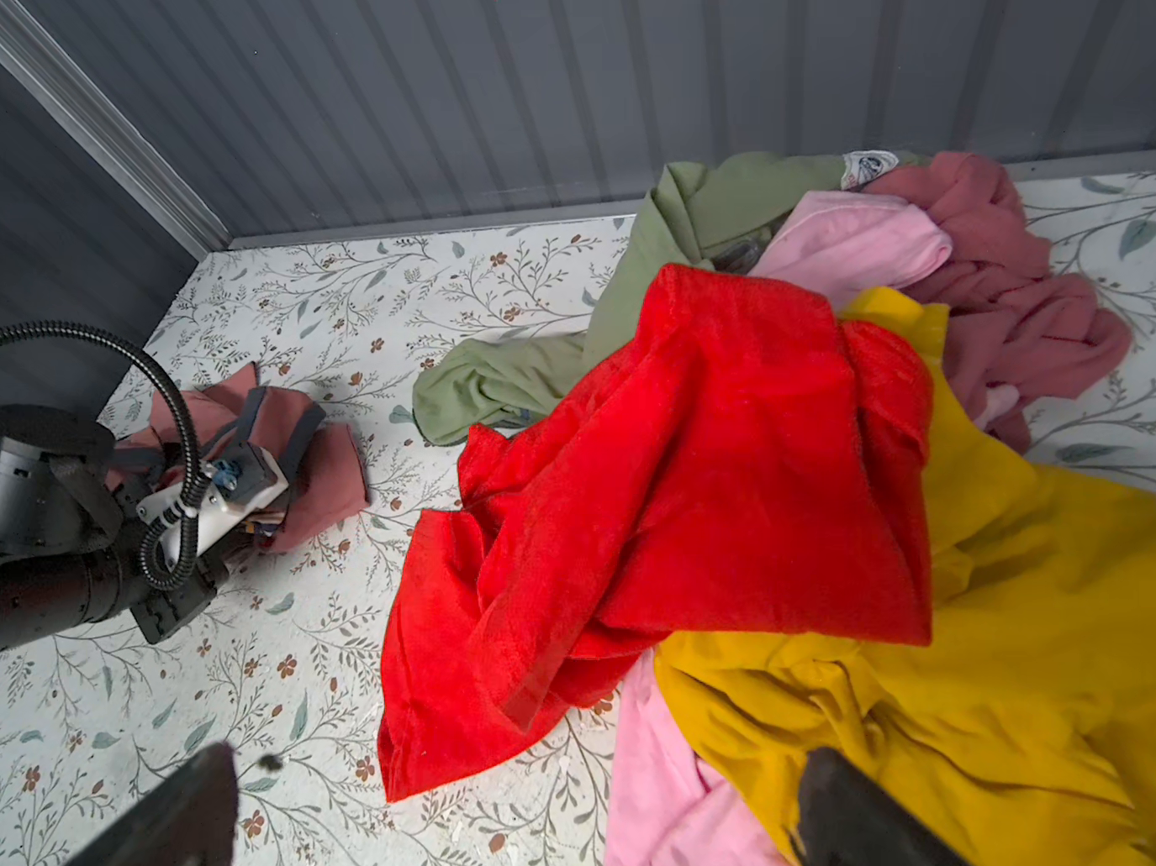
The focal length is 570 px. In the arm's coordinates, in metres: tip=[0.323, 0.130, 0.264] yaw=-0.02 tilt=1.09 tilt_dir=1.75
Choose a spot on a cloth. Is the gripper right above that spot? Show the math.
Cloth: pixel (847, 244)
Spot straight below the gripper: (680, 831)
Gap right in the image ≈ 0.146 m
Gap up in the image ≈ 0.262 m
Image right, in the arm's axes = (cos(yaw), sin(yaw)) = (cos(-0.02), sin(-0.02)) = (1.000, -0.020)
Image up, in the arm's axes = (-sin(yaw), cos(yaw)) = (0.020, 1.000)
Move = gap right * image right + gap up * image up = 0.146 * (1.000, -0.020) + 0.262 * (0.020, 1.000) = (0.151, 0.259) m
Goal = tip + move = (0.323, 0.130) + (0.151, 0.259) = (0.474, 0.389) m
Length of the move = sqrt(0.151^2 + 0.259^2) = 0.300 m
Lined up (within 0.02 m)? 0.300 >= 0.02, so no
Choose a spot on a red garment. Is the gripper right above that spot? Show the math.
Red garment: pixel (708, 496)
Spot straight below the gripper: (680, 831)
Gap right in the image ≈ 0.042 m
Gap up in the image ≈ 0.103 m
Image right, in the arm's axes = (cos(yaw), sin(yaw)) = (cos(-0.02), sin(-0.02)) = (1.000, -0.020)
Image up, in the arm's axes = (-sin(yaw), cos(yaw)) = (0.020, 1.000)
Move = gap right * image right + gap up * image up = 0.042 * (1.000, -0.020) + 0.103 * (0.020, 1.000) = (0.044, 0.102) m
Goal = tip + move = (0.323, 0.130) + (0.044, 0.102) = (0.367, 0.232) m
Length of the move = sqrt(0.044^2 + 0.102^2) = 0.111 m
Lined up (within 0.02 m)? 0.111 >= 0.02, so no
